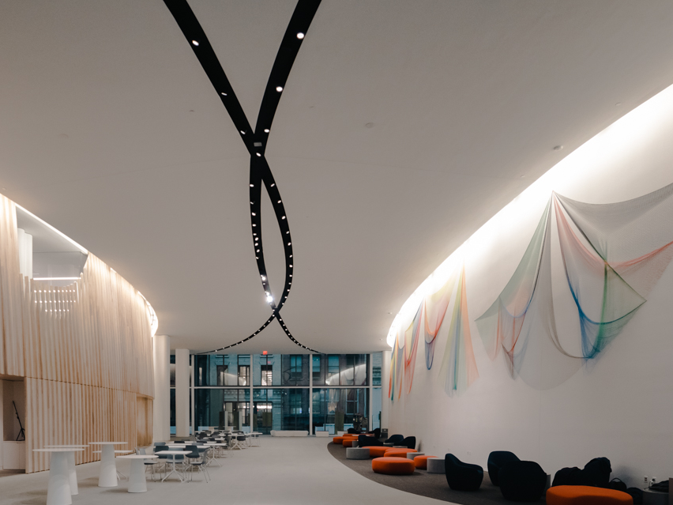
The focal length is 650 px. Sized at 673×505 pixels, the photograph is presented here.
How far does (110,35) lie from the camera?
6.14 m

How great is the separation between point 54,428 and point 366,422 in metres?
24.5

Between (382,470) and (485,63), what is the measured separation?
29.9 feet

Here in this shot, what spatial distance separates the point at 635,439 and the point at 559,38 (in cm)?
525

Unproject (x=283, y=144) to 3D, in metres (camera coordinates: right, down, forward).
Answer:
(-0.73, -1.48, 8.91)

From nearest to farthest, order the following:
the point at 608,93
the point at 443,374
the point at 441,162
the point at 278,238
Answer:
1. the point at 608,93
2. the point at 441,162
3. the point at 278,238
4. the point at 443,374

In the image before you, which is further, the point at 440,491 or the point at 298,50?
the point at 440,491

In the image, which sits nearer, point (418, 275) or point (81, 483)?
point (81, 483)

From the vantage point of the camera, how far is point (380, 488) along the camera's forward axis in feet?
35.7

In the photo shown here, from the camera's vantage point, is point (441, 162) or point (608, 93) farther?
point (441, 162)

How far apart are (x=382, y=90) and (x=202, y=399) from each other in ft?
111

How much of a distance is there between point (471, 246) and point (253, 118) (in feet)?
28.0

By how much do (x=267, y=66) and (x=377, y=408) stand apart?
1309 inches

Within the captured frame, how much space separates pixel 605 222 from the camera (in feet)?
31.4

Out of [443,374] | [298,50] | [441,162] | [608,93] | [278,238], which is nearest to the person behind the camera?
[298,50]

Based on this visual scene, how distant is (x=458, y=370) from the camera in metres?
16.2

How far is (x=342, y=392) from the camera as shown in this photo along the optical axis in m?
38.1

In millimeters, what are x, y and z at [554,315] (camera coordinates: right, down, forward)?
(3534, 1031, 10887)

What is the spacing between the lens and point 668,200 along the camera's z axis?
841 centimetres

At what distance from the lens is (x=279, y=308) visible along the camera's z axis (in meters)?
22.1

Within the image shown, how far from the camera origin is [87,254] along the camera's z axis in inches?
665

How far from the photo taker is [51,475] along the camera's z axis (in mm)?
8362

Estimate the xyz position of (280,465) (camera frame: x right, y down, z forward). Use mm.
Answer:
(-1352, 5096, 15468)
